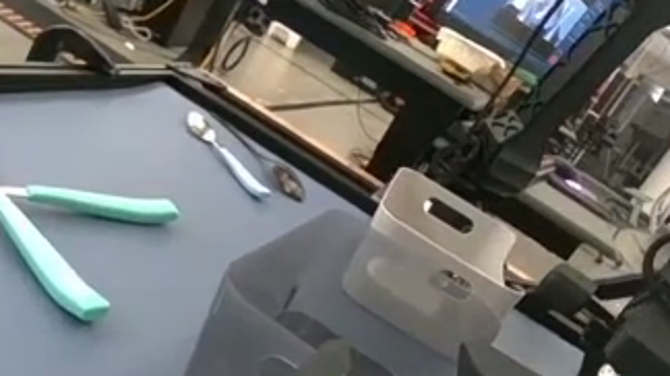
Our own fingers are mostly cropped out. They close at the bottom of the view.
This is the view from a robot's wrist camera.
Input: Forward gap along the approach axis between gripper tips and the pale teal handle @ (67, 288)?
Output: 232 millimeters
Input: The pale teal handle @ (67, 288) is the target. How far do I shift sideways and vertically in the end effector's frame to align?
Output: left: 161 millimeters, down: 84 millimeters
